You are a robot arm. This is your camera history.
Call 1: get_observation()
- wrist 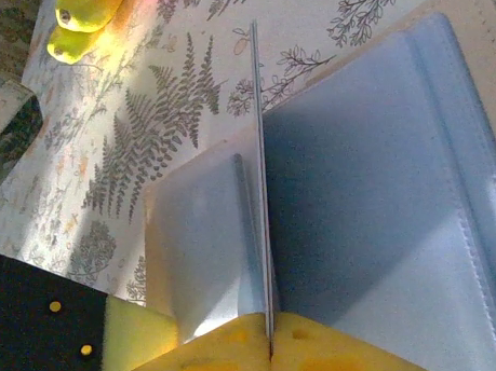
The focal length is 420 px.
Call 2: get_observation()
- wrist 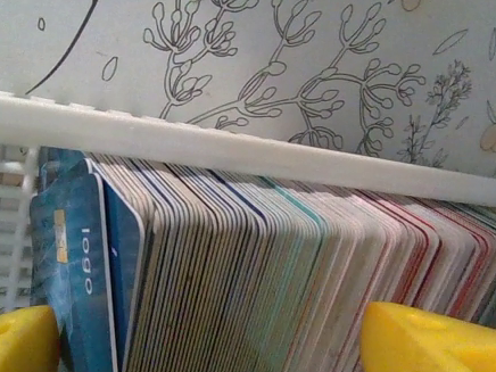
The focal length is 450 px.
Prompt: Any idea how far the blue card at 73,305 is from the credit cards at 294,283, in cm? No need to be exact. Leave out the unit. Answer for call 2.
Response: 4

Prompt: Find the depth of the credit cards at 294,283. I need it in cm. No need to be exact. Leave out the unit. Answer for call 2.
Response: 9

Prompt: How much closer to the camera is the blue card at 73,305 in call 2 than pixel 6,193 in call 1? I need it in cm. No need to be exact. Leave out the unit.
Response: 42

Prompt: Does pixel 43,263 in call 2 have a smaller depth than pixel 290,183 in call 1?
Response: Yep

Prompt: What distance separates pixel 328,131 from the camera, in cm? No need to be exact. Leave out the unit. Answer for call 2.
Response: 15

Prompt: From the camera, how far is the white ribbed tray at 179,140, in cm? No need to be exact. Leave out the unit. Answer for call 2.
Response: 8

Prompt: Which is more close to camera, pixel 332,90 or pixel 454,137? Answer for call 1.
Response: pixel 454,137

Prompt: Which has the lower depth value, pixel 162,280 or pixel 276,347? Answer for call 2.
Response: pixel 162,280

